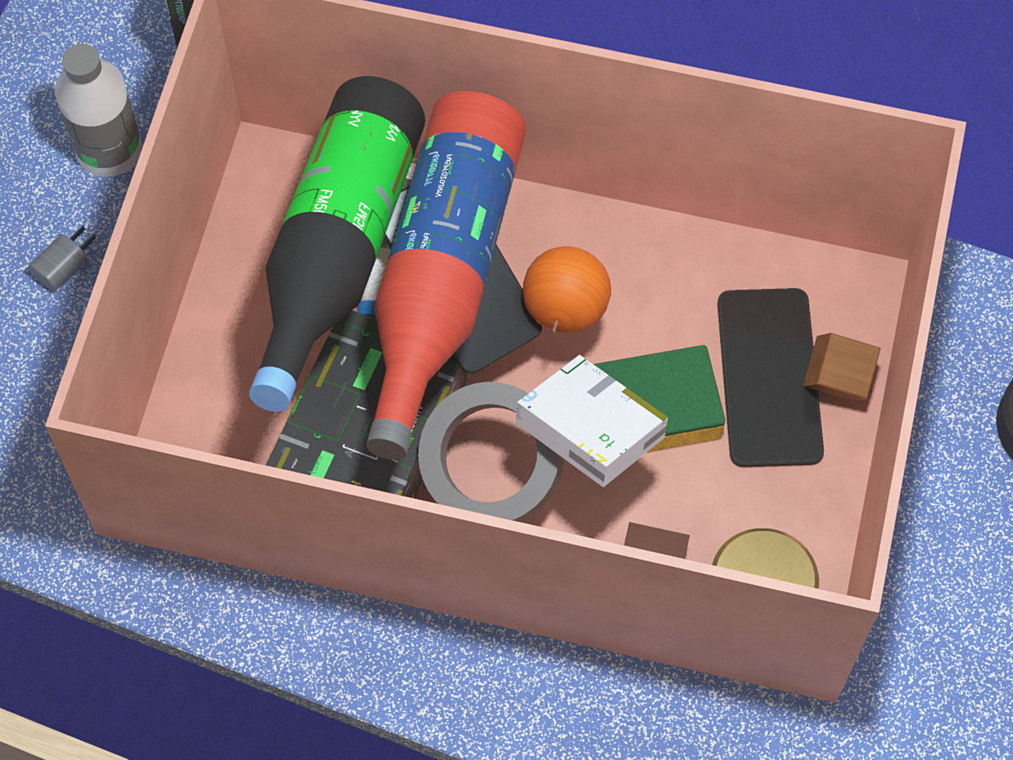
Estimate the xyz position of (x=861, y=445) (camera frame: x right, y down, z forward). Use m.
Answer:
(0.289, 0.053, 1.836)

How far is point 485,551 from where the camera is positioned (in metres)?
1.62

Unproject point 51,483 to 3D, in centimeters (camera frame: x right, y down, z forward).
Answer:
(-36.7, 8.4, 182.5)

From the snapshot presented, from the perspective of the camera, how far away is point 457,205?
5.581 feet

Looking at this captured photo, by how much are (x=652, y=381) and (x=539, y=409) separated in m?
0.16

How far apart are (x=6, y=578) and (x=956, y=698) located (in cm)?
75.2

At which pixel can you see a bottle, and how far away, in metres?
(97, 112), 1.851 metres

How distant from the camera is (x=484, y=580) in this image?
168.5 centimetres

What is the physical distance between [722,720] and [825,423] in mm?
266

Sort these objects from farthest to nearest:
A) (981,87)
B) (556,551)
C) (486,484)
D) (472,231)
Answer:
1. (981,87)
2. (486,484)
3. (472,231)
4. (556,551)

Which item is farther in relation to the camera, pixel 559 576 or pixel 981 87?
pixel 981 87

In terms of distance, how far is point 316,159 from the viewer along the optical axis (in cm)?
173.5

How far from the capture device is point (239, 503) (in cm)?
165.9

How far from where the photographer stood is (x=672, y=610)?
1.65m

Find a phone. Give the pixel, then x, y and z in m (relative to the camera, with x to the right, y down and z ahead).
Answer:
(769,377), at (0.216, -0.002, 1.852)

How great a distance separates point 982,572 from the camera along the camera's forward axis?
1794 millimetres

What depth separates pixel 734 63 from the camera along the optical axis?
8.841 feet

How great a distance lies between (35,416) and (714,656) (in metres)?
0.59

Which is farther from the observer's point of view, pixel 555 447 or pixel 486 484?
pixel 486 484
